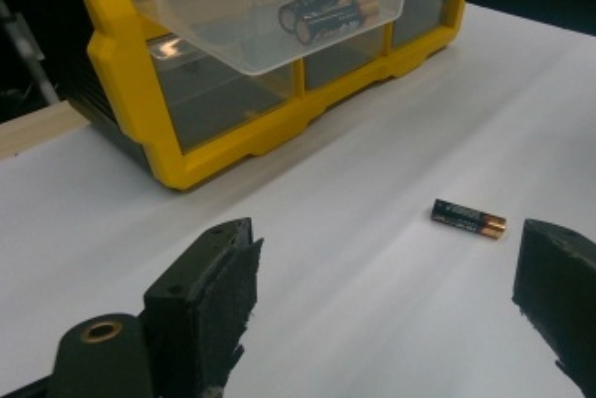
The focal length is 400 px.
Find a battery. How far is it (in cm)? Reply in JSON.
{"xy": [478, 223], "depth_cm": 26.8}
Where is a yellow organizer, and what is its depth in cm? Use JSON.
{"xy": [205, 114], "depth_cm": 27.4}
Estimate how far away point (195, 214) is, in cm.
27.4
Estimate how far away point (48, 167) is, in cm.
30.2
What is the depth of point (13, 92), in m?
1.44
